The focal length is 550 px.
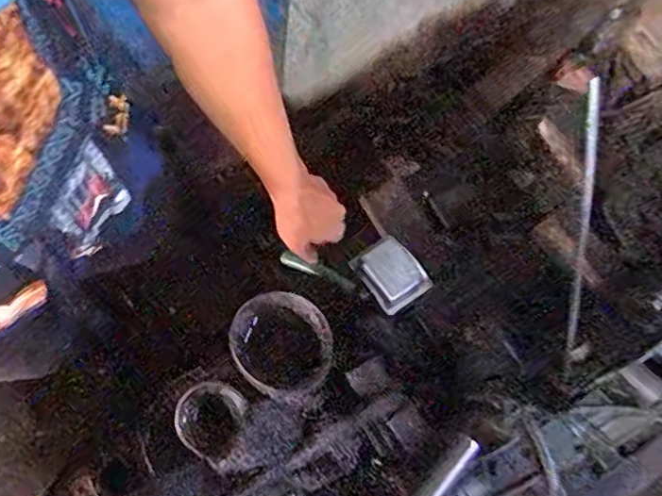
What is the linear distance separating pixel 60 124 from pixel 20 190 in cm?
6.6

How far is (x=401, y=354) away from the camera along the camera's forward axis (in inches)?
26.33

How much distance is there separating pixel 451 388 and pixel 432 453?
0.262 ft

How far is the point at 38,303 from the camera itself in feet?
1.60

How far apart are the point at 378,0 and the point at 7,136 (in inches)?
37.46

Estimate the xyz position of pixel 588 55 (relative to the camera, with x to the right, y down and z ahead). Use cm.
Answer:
(67.6, -51.0, 155.1)

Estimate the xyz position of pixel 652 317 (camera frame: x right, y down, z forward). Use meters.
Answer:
(0.321, 0.071, 0.593)

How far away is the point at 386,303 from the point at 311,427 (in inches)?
7.16

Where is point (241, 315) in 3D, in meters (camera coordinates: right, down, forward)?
(-0.108, 0.081, 0.645)

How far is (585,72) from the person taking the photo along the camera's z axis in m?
1.46

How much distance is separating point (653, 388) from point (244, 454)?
402 mm

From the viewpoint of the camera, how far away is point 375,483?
573mm

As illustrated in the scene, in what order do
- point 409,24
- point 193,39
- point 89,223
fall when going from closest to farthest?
1. point 193,39
2. point 89,223
3. point 409,24

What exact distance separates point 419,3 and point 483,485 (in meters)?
1.00

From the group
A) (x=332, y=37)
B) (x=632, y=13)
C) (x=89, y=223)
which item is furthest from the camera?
(x=632, y=13)

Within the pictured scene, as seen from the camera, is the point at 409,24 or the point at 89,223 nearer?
the point at 89,223

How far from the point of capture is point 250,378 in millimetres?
608

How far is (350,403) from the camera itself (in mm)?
615

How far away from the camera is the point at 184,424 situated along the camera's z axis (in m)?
0.62

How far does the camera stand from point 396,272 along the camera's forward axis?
69.3 centimetres

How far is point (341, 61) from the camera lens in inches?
48.23

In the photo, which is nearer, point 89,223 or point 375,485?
point 89,223
